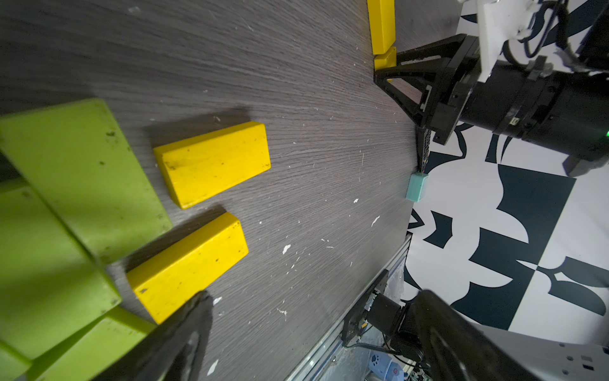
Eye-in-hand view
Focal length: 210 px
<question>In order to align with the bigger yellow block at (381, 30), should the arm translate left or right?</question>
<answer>right</answer>
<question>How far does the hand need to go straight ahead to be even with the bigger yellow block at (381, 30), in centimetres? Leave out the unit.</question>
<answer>20.0</answer>
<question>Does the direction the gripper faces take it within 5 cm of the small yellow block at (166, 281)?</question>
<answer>No.</answer>
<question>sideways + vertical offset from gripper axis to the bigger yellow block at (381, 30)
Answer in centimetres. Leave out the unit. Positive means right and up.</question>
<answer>7.4, 12.0</answer>
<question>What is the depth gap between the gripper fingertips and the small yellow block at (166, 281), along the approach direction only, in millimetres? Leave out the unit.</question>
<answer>17</answer>
